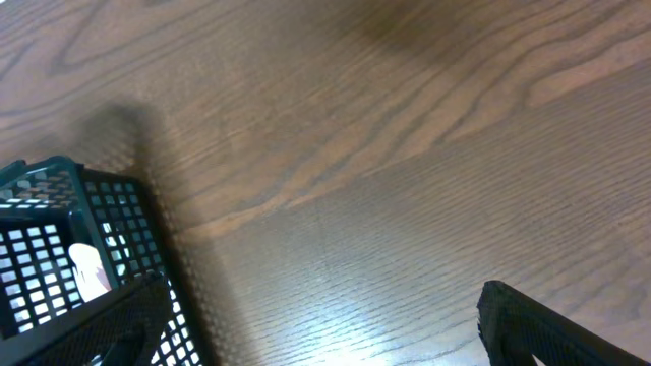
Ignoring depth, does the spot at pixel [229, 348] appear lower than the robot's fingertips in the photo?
Yes.
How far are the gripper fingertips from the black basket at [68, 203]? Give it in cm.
The fingertips are 35.1 cm from the black basket.
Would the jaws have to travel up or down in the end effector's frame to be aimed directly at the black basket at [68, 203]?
Shift down.
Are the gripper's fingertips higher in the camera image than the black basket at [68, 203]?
No.
